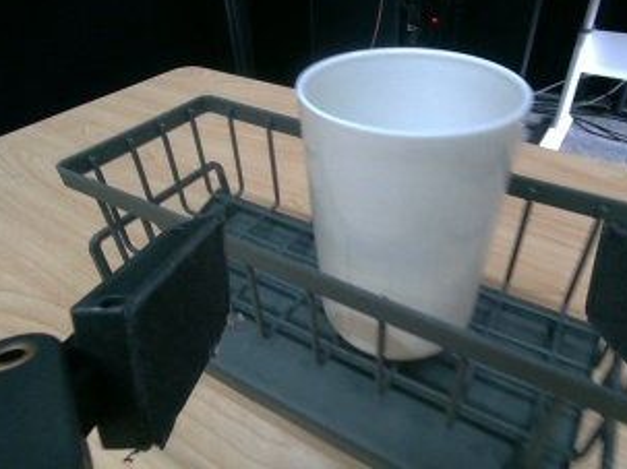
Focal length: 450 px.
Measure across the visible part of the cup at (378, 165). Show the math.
Physical size ≈ 6.3 cm
Edge pixels: (307, 145), (502, 201)
Size in the image = √((502 - 307)² + (201 - 145)²) = 203 px
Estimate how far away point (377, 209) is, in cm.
13.2
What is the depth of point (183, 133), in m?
0.440
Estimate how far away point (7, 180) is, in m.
0.371
